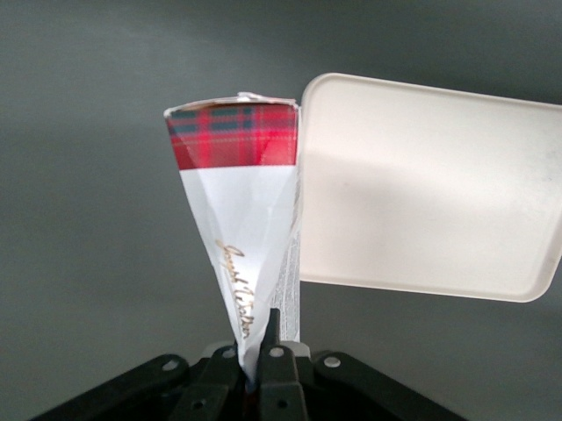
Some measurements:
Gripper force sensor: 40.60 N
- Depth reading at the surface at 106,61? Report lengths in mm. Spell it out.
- three hundred ninety-one millimetres
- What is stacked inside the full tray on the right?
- Nothing; the tray is empty.
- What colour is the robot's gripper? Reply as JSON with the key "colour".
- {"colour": "black"}
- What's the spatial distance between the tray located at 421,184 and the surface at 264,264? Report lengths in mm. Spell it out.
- three hundred seventy-two millimetres
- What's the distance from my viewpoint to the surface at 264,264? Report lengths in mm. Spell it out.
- one hundred twenty-two millimetres
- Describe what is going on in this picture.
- A gripper is at the narrow end of a tapered package with a plaid band and gold script lettering. To the right, a plain, empty, pale tray with rounded corners lies on a dark grey surface.
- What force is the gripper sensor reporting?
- 40.60 N
